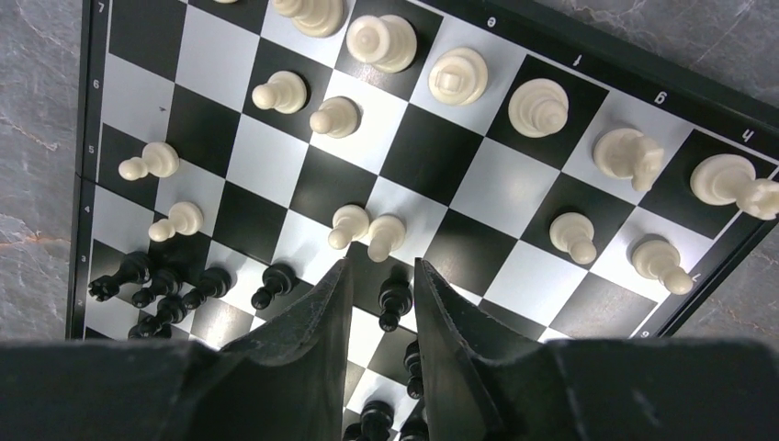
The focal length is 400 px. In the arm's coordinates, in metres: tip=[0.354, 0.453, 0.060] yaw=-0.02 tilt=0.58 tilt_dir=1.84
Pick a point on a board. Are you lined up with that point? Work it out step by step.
Board: pixel (514, 184)
Going straight down, the gripper lands at: (384, 264)
Gap right in the image ~ 0.048 m
Gap up in the image ~ 0.028 m
Image right, in the arm's axes = (cos(yaw), sin(yaw)) = (cos(-0.02), sin(-0.02)) = (1.000, -0.020)
Image up, in the arm's axes = (-sin(yaw), cos(yaw)) = (0.020, 1.000)
Move = gap right * image right + gap up * image up = 0.048 * (1.000, -0.020) + 0.028 * (0.020, 1.000) = (0.049, 0.027) m
New position = tip + move = (0.354, 0.453) + (0.049, 0.027) = (0.403, 0.480) m
Distance to move = sqrt(0.049**2 + 0.027**2) = 0.056 m
Lined up (within 0.02 m)? 0.056 >= 0.02, so no
